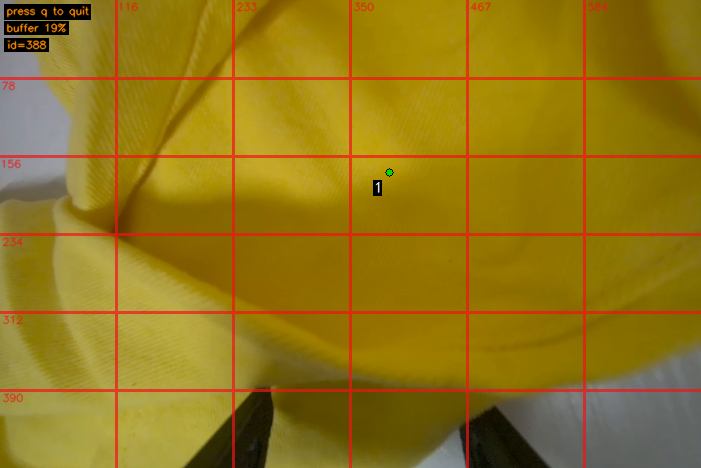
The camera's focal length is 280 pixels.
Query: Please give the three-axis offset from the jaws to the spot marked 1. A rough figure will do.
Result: Right: 0.01 m, up: 0.07 m, forward: 0.03 m
